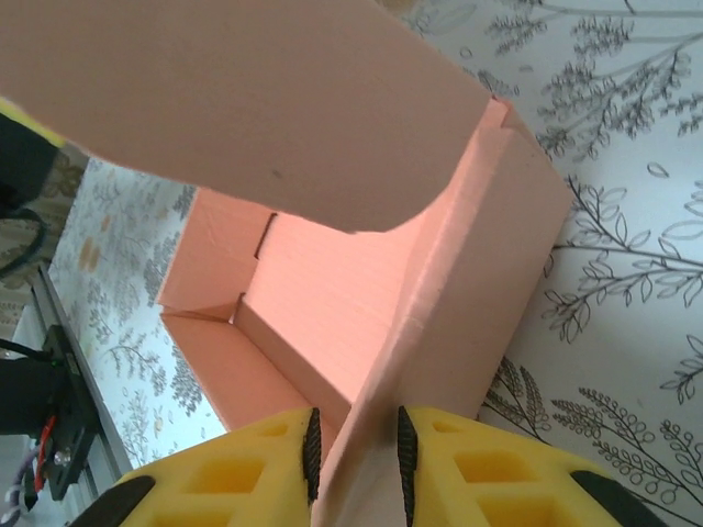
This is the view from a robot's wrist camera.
Q1. For this image, determine the depth of the box wall at column 330, row 275. (in millimeters) Answer in a sentence.
A1. I'd say 179mm.

Q2. I need to know: is the surface at column 109, row 253 nearer the camera than the surface at column 167, row 222 is? Return a boolean.
A2. false

Q3. How far is the surface at column 614, row 440 from me, looking through this camera? (in millimeters) Tell me briefly.
A3. Somewhere near 103mm.

Q4. If I'm looking through this camera, how far away is the surface at column 645, row 116? (in millimeters) Tell me briefly.
A4. Depth: 116mm.

